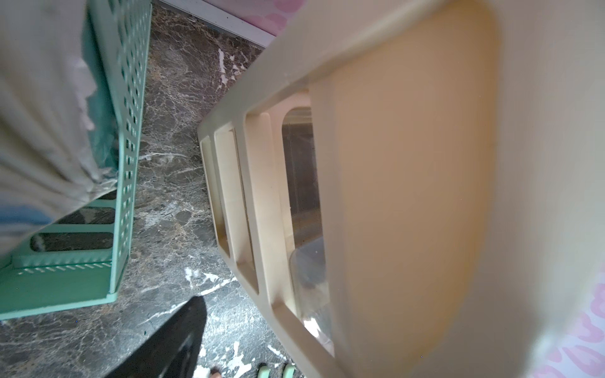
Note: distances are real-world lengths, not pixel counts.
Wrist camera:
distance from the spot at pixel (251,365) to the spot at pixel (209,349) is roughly 3.1in
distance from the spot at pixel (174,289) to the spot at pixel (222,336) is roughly 3.8in
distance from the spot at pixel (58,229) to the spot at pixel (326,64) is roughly 10.7in
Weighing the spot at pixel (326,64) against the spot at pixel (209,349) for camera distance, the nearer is the spot at pixel (326,64).
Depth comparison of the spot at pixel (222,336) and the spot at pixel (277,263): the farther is the spot at pixel (222,336).
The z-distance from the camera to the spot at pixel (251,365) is 12.5in.
